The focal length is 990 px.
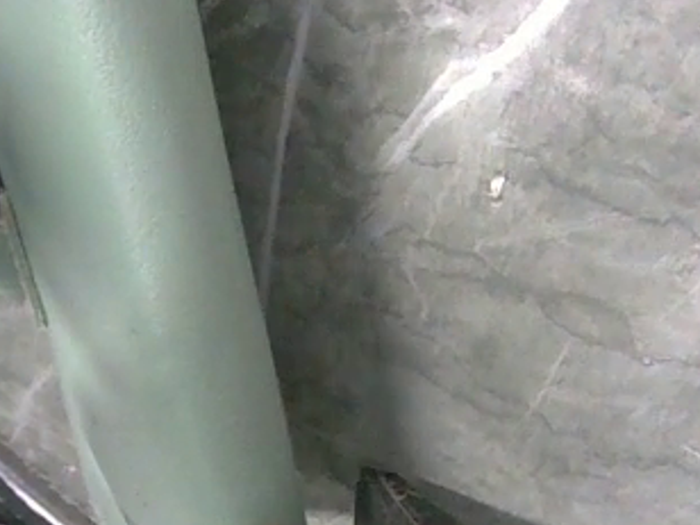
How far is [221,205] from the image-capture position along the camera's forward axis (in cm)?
11.3

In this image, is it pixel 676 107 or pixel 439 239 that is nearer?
pixel 676 107

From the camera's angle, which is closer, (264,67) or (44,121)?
(44,121)

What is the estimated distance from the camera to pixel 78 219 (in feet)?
0.370

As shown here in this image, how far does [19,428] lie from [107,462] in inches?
3.47

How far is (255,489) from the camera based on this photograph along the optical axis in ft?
0.392

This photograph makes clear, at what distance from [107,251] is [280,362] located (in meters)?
0.050

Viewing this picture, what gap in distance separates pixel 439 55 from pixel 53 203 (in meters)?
0.050

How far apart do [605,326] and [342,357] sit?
40 millimetres

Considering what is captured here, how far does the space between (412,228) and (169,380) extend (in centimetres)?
4.0

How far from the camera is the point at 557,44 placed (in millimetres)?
117

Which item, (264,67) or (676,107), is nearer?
(676,107)

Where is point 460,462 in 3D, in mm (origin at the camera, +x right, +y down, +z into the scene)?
(15, 28, 141)

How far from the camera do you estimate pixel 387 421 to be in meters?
0.146

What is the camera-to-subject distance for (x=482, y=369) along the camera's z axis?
13.5cm

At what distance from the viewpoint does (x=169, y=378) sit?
0.372 ft

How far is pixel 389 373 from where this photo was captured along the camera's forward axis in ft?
0.470

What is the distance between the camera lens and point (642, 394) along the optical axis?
0.123 metres

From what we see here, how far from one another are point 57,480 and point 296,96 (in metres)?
0.110

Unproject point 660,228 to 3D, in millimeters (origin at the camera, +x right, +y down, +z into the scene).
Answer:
(34, -3, 116)

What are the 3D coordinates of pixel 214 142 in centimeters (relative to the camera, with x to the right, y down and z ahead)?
(-1.6, -1.3, 11.2)
